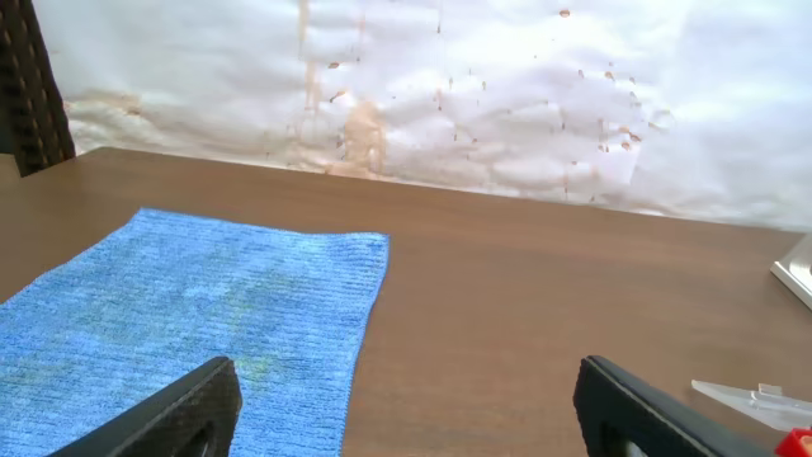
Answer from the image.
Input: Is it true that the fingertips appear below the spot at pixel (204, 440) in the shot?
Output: No
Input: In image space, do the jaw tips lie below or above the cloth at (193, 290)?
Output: Below
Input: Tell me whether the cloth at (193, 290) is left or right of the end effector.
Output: Left
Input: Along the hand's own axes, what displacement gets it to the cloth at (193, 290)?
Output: Left 7.8 inches, down 5.5 inches, forward 8.7 inches
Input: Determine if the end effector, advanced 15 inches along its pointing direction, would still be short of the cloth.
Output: No
